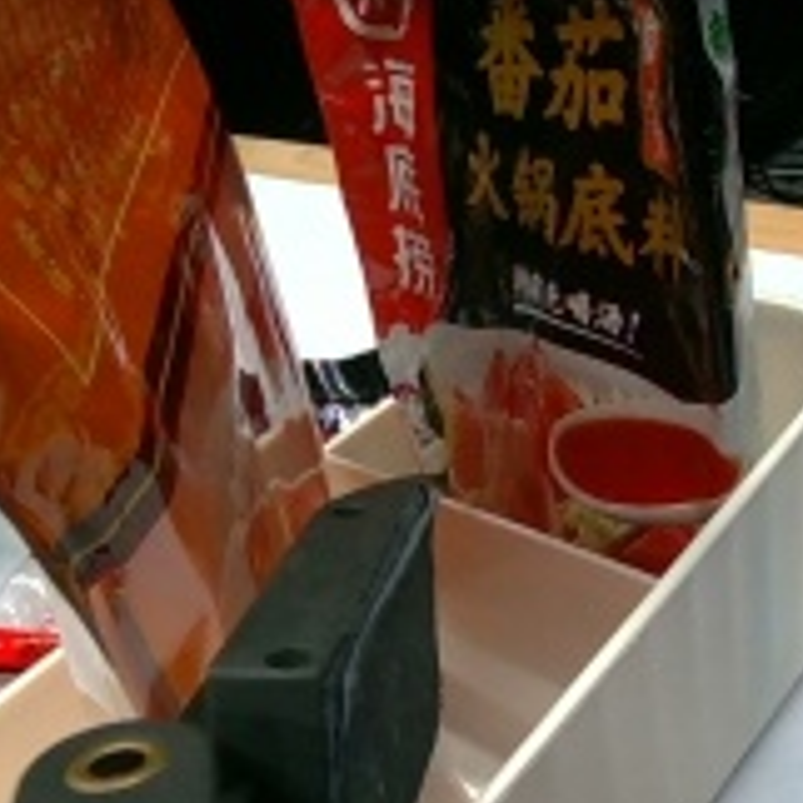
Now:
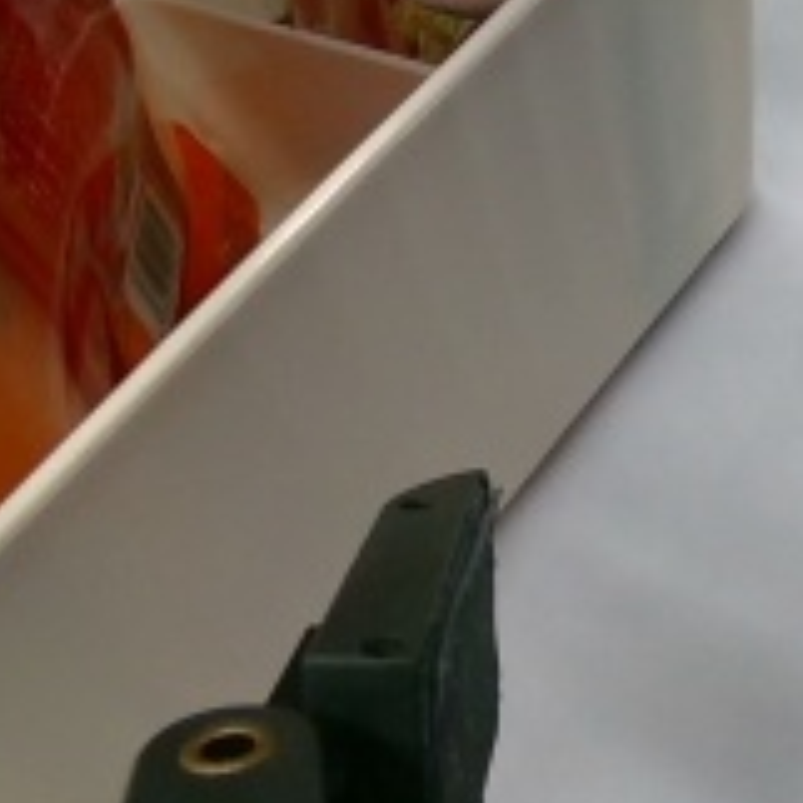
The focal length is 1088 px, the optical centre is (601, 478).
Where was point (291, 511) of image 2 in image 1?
out of view
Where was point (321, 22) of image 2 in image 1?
[479, 489]
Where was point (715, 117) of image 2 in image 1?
out of view
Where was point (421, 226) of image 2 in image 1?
[617, 711]
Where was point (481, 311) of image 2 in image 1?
[641, 764]
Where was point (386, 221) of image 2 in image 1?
[598, 712]
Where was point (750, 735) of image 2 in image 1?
out of view
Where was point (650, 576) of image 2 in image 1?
out of view
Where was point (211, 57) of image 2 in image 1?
hidden
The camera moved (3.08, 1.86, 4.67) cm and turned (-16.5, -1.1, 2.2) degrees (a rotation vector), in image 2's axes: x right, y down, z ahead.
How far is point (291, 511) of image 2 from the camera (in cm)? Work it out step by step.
In image 1: out of view, so can't triangulate
Estimated depth ≈ 14.6 cm
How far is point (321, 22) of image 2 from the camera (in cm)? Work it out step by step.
In image 1: (479, 489)
Lens distortion: small
With the camera's turn undone = (479, 489) rotated by (16.5, 1.1, -2.2) degrees = (490, 173)
Parallax in x = 490 − 321 = 169 px
Pixels from centre = 490 − 601 = -111 px
Depth = (focal length × move right − pixels from centre × move ahead) ÷ parallax = (1088 × 3.08 − (-111) × 4.67) ÷ 169 = (3351.04 − (-518.37)) ÷ 169 = 3869.41 ÷ 169 = 22.9 cm
